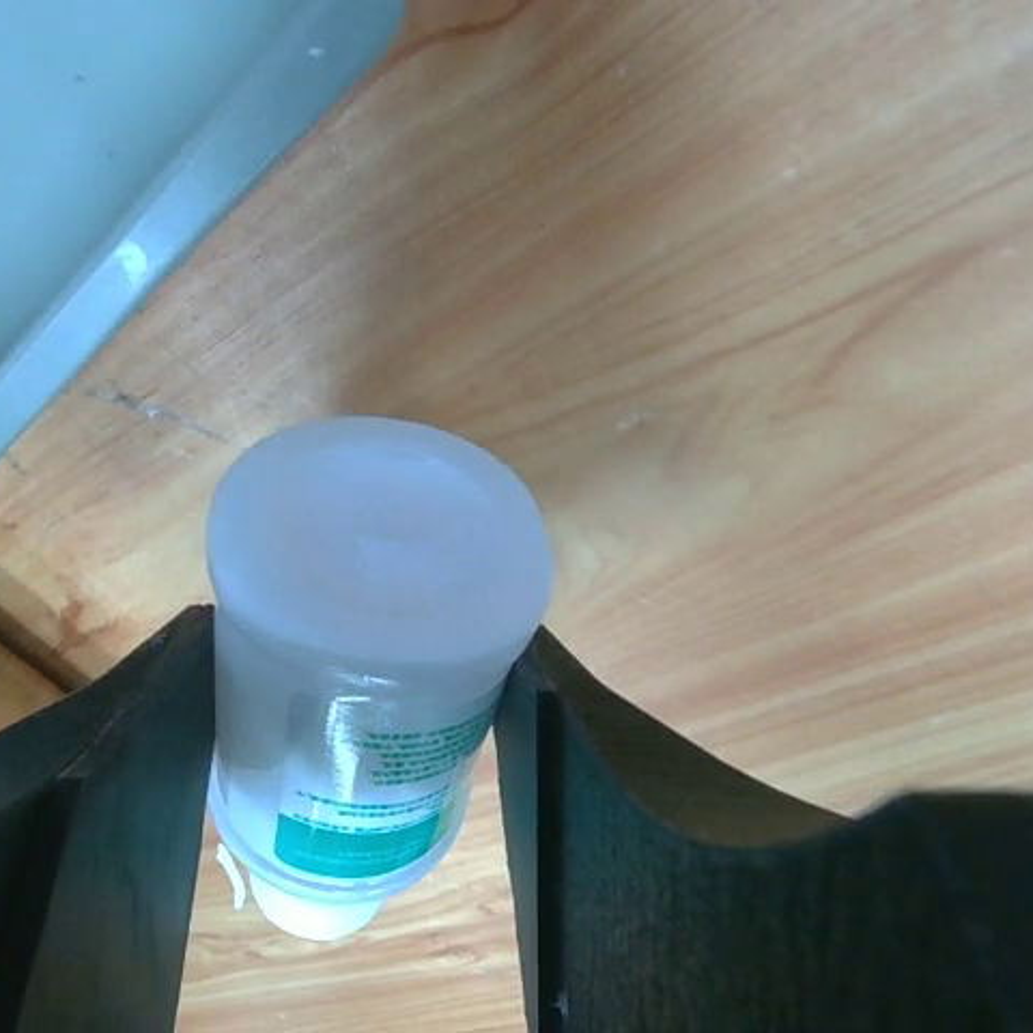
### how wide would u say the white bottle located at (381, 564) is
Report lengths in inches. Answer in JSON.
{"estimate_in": 1.5}

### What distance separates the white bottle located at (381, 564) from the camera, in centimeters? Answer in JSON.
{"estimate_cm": 11.8}

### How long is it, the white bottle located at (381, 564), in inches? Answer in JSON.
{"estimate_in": 3.0}

